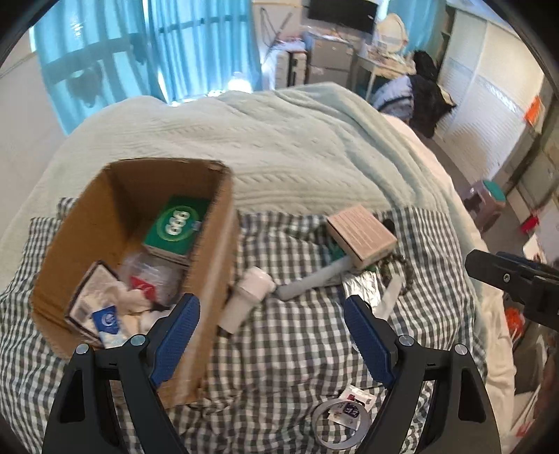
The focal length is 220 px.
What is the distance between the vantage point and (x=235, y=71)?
1706mm

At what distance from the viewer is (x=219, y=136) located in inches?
19.38

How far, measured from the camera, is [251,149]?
1.564 feet

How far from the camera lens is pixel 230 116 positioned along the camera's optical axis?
0.544 metres

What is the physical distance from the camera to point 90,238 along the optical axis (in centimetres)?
24.9

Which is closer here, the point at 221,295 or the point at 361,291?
the point at 221,295

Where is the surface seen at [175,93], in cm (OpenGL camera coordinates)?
(-106.6, 160.7, -180.6)

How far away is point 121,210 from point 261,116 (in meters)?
0.458

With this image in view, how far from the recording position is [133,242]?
34.2cm

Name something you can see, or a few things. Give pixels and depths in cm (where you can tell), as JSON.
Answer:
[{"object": "foil packet", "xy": [360, 286], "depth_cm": 31.9}, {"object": "pink-brown box", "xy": [362, 236], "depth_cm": 31.4}, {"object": "white bottle", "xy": [246, 297], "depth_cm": 28.1}, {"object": "tape ring", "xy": [341, 424]}, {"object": "grey tube", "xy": [311, 279], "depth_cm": 31.6}, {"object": "green box", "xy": [175, 227], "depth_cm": 27.1}]

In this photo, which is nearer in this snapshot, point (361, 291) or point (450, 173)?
point (361, 291)

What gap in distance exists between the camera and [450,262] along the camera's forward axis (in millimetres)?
325

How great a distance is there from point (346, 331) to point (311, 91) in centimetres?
74.4

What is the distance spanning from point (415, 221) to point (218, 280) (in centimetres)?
37.8

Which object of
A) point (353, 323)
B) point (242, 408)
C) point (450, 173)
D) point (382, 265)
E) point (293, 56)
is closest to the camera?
point (353, 323)

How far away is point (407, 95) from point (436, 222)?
5.045 feet

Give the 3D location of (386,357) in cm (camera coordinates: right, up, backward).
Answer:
(4.2, -4.4, -6.2)

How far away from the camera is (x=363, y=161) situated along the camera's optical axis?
1.483ft
